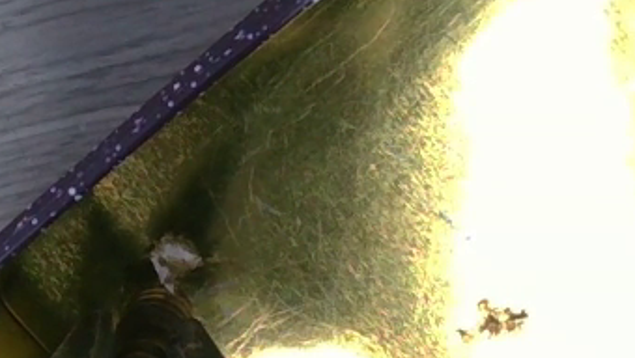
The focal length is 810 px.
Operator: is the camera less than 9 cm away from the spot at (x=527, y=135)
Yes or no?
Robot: No
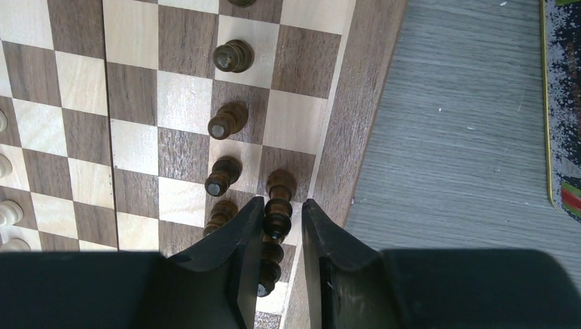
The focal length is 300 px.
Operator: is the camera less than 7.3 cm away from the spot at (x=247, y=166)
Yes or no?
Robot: No
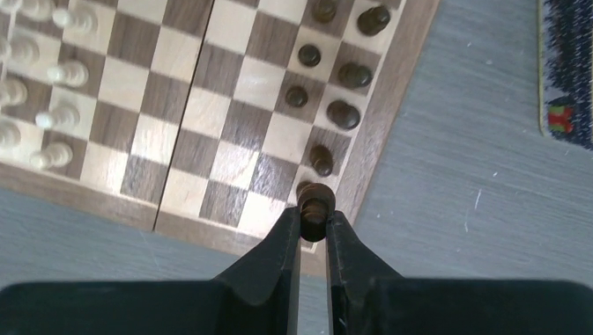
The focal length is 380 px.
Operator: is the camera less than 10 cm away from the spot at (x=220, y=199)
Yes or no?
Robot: No
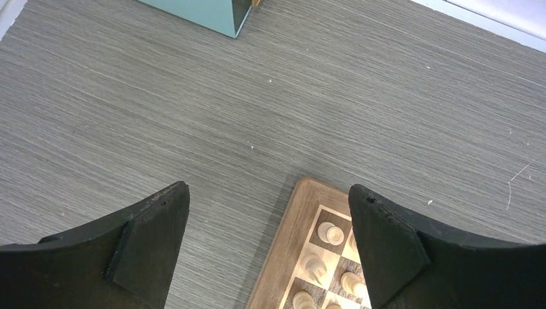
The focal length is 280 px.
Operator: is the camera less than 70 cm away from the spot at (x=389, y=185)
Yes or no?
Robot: Yes
